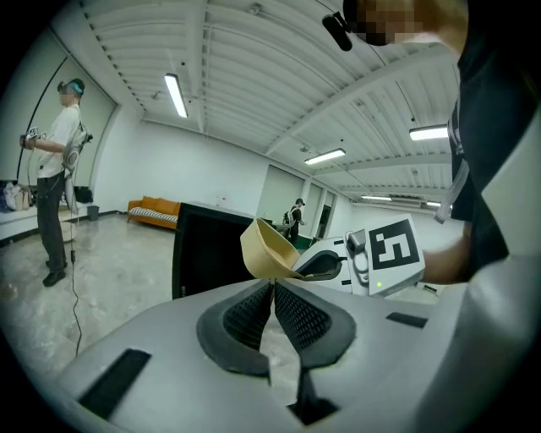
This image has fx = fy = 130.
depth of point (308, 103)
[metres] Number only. 1.84
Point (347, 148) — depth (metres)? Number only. 2.82
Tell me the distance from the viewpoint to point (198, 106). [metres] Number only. 2.03
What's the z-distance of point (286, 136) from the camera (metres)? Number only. 2.88
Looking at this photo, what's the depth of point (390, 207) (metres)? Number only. 4.33
